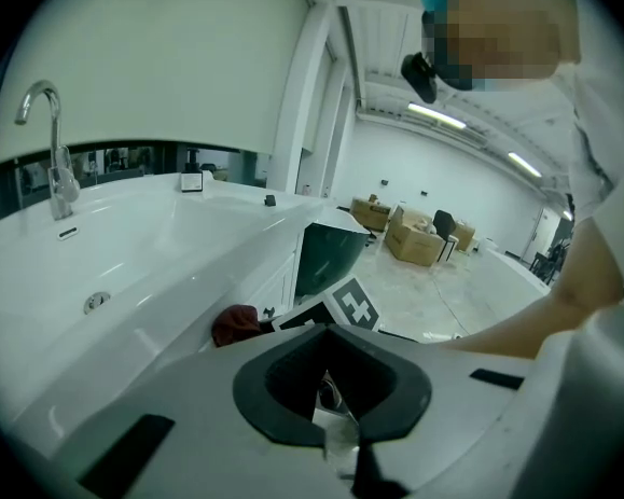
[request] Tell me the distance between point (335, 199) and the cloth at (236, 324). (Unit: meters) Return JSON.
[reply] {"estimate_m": 3.89}
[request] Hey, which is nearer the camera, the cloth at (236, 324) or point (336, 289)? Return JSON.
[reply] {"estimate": "point (336, 289)"}
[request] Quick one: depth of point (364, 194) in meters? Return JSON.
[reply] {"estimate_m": 4.13}
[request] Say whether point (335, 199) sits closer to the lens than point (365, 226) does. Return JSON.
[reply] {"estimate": false}
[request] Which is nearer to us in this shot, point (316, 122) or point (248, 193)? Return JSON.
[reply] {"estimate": "point (248, 193)"}
